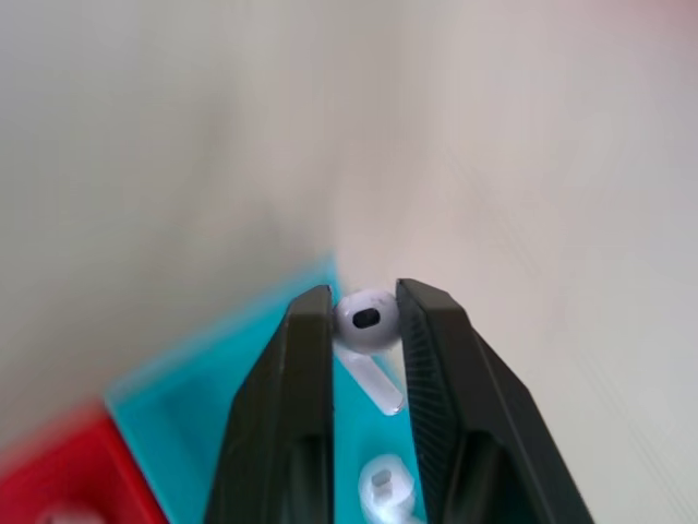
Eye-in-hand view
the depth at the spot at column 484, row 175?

18.4 cm

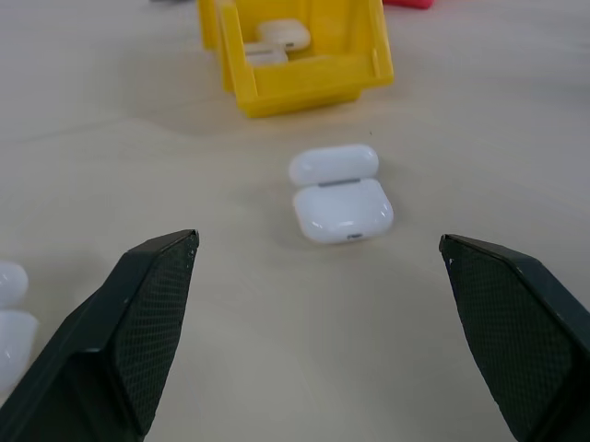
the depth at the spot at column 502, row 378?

7.2 cm

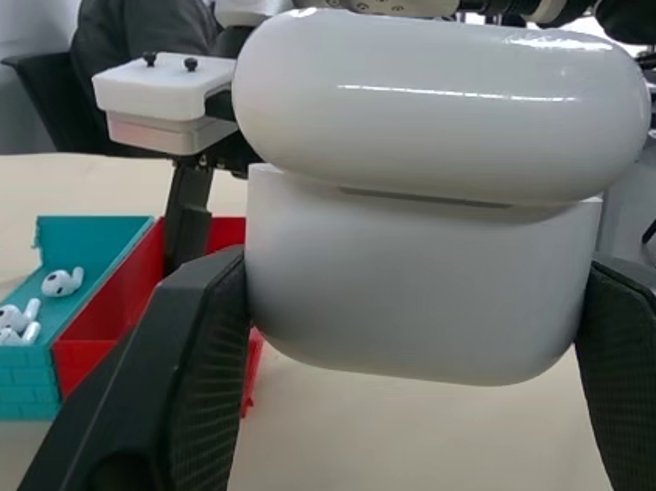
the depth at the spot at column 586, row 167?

7.3 cm

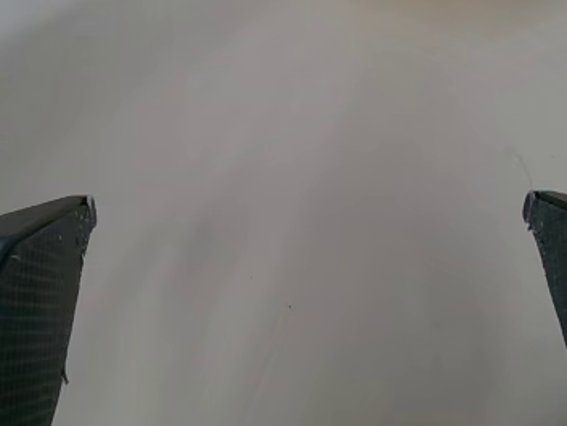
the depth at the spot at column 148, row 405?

18.8 cm

